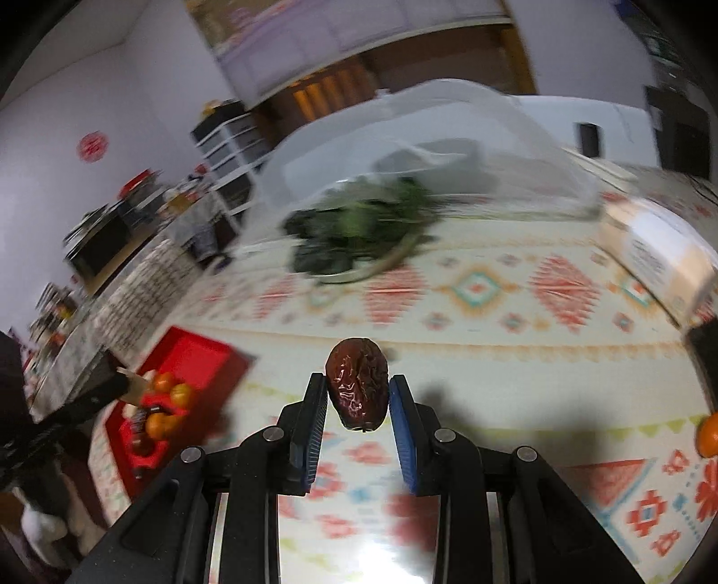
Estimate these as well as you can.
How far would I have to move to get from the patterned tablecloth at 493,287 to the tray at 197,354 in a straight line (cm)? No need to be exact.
Approx. 40 cm.
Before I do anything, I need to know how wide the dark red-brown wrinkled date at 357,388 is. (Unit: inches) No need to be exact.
Approx. 1 in.
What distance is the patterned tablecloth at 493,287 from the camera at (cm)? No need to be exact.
Approx. 25 cm.
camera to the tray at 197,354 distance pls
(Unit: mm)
Approx. 364 mm.
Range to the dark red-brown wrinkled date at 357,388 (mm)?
Approx. 109 mm.
